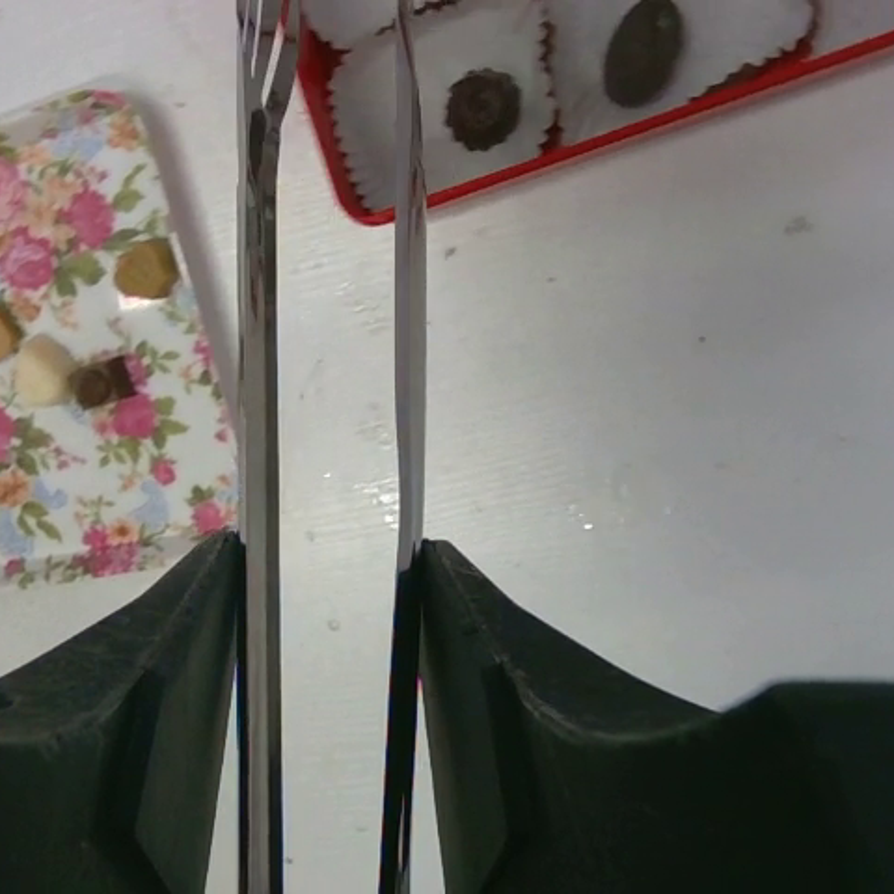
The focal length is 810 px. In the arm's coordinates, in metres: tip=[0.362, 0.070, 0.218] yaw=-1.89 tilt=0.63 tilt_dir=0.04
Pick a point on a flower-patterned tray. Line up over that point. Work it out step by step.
Flower-patterned tray: at (71, 492)
Going straight down, the gripper lands at: (453, 352)
Gap right in the picture ~ -0.188 m
Gap up in the picture ~ -0.080 m
Picture right, in the arm's axes = (cos(yaw), sin(yaw)) = (cos(-1.89), sin(-1.89)) = (-0.314, -0.949)
Picture up, in the arm's axes = (-sin(yaw), cos(yaw)) = (0.949, -0.314)
Move = gap right * picture right + gap up * picture up = -0.188 * (-0.314, -0.949) + (-0.080) * (0.949, -0.314) = (-0.017, 0.204) m
New position = tip + move = (0.362, 0.070) + (-0.017, 0.204) = (0.345, 0.274) m
Length of the move = sqrt((-0.017)**2 + 0.204**2) = 0.205 m
Lined up before the move (within 0.02 m)? 0.205 >= 0.02, so no
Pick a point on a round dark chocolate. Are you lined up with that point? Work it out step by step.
Round dark chocolate: at (483, 97)
Going straight down, the gripper lands at: (453, 352)
Gap right in the picture ~ 0.008 m
Gap up in the picture ~ 0.099 m
Picture right, in the arm's axes = (cos(yaw), sin(yaw)) = (cos(-1.89), sin(-1.89)) = (-0.314, -0.949)
Picture up, in the arm's axes = (-sin(yaw), cos(yaw)) = (0.949, -0.314)
Move = gap right * picture right + gap up * picture up = 0.008 * (-0.314, -0.949) + 0.099 * (0.949, -0.314) = (0.091, -0.039) m
New position = tip + move = (0.362, 0.070) + (0.091, -0.039) = (0.453, 0.031) m
Length of the move = sqrt(0.091**2 + (-0.039)**2) = 0.099 m
Lined up (within 0.02 m)? 0.099 >= 0.02, so no
